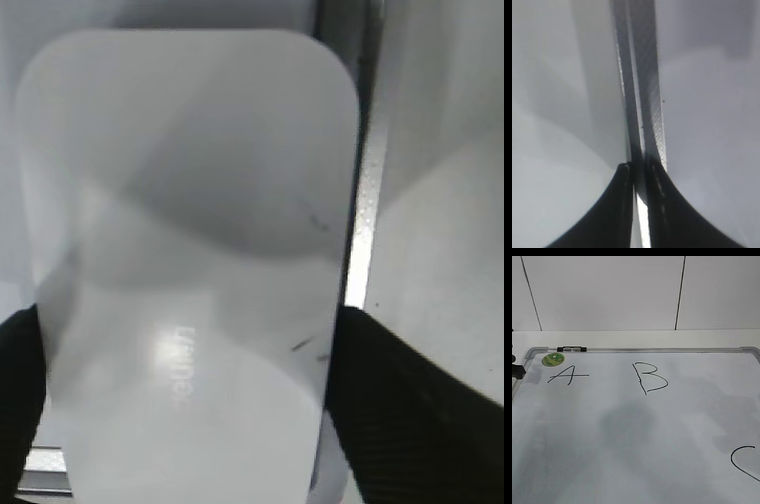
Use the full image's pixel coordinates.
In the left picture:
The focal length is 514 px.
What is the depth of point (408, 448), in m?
0.082
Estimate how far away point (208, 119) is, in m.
0.089
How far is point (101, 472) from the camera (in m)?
0.126
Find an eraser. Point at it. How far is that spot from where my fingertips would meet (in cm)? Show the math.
Where the fingertips would meet: pixel (183, 340), depth ≈ 12.1 cm
Eraser: pixel (186, 273), depth ≈ 9.9 cm
Forward = object depth - fingertip depth = 9.9 - 12.1 = -2.2 cm
Right of the fingertips ≈ 0.1 cm
Down from the fingertips ≈ -1.8 cm
Straight-line distance = √(forward² + right² + down²) = √((-2.2)² + 0.1² + (-1.8)²) = 2.8 cm
